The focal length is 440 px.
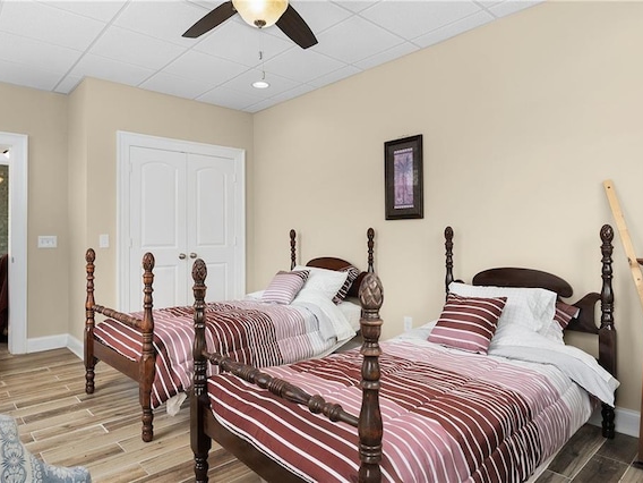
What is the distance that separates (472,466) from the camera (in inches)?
62.5

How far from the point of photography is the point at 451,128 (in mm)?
3504

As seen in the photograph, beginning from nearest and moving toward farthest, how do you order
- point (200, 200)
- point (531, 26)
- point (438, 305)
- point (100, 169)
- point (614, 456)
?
point (614, 456) → point (531, 26) → point (438, 305) → point (100, 169) → point (200, 200)

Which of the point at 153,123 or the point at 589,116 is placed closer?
the point at 589,116

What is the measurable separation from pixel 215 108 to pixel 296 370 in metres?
3.83

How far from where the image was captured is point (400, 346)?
9.06 ft

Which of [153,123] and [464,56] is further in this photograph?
[153,123]

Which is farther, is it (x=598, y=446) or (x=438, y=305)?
(x=438, y=305)

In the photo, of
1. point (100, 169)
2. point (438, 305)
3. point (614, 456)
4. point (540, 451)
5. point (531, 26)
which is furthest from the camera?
point (100, 169)

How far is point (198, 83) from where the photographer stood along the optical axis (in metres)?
4.41

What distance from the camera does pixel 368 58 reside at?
12.6 ft

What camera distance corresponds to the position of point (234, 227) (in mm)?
5379

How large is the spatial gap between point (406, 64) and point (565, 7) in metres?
1.24

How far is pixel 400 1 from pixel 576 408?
8.75 ft

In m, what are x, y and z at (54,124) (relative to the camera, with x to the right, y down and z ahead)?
(-2.87, -1.26, 4.66)

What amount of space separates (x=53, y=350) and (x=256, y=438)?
3.86m

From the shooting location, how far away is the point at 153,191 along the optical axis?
184 inches

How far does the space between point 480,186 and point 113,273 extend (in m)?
3.52

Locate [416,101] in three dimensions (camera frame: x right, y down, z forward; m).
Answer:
(0.80, -1.19, 3.75)

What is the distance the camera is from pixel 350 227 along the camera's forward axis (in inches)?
171

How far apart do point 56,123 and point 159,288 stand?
2102mm

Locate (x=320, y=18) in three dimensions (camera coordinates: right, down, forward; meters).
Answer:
(-0.01, -1.59, 3.14)

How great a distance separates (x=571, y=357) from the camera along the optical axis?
244 cm
